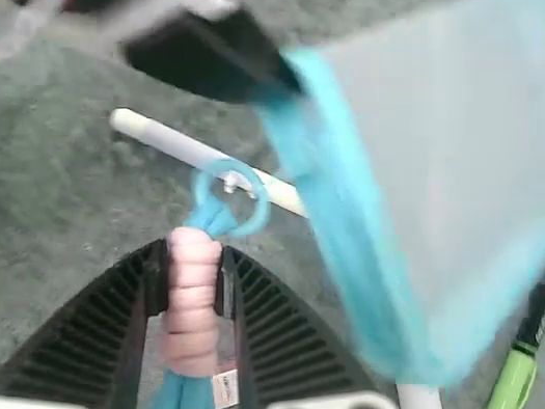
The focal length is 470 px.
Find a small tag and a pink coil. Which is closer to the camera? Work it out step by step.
Small tag: at (225, 382), depth ≈ 21.6 cm
Pink coil: at (190, 319), depth ≈ 13.1 cm
Depths: 13.1 < 21.6
Closer: pink coil
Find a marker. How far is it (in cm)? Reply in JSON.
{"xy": [514, 386], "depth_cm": 25.2}
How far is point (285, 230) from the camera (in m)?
0.243
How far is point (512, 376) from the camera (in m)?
0.253
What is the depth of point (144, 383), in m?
0.227
